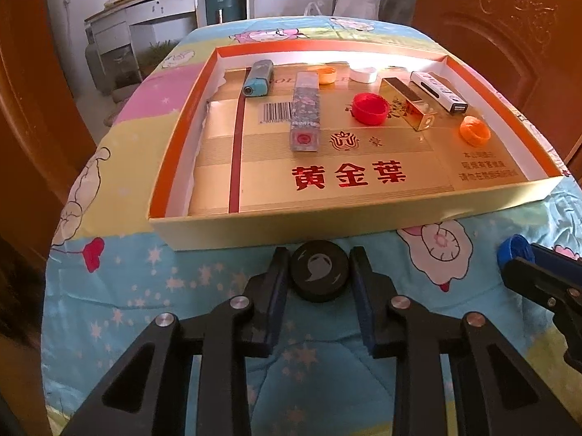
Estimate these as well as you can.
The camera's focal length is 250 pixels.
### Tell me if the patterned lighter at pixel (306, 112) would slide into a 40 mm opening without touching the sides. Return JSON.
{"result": true}

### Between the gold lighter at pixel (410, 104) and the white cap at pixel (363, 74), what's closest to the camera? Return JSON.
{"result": "gold lighter"}

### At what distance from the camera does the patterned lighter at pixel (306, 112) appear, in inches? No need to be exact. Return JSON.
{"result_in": 7}

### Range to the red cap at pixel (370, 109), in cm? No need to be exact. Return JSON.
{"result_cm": 20}

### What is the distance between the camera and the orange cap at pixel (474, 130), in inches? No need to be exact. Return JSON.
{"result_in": 8}

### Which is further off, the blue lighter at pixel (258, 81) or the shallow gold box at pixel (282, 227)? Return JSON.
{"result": "blue lighter"}

